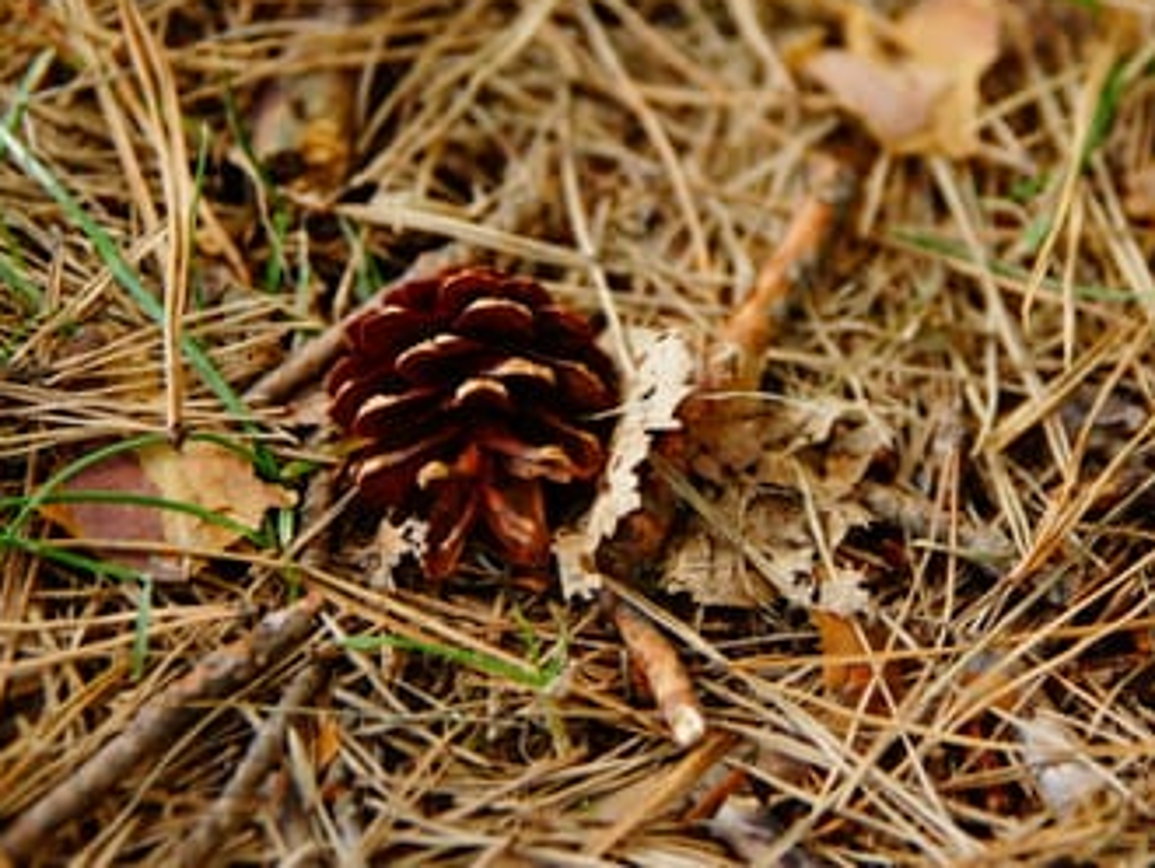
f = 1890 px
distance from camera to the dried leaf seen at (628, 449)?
Roughly 284 mm
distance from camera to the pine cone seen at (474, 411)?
Roughly 283 mm
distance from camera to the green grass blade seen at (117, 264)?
Roughly 294 mm
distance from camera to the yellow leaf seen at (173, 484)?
Roughly 282 mm
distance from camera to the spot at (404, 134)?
Roughly 336 mm
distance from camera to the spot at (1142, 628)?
Roughly 285 mm
